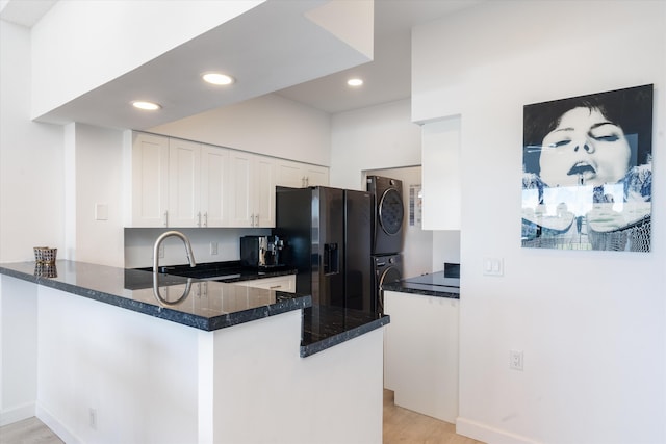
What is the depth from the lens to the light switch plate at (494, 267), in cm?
229.3
